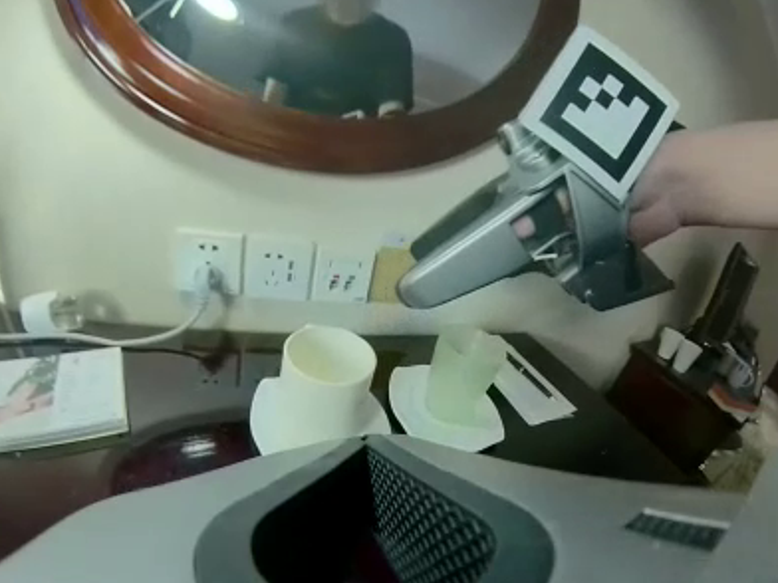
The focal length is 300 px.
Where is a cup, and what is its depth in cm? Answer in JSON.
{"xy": [465, 365], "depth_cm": 28.7}
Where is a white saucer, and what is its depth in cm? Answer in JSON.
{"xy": [407, 383], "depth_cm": 37.9}
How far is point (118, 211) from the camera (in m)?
0.32
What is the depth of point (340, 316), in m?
0.48
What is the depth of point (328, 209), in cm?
40.3
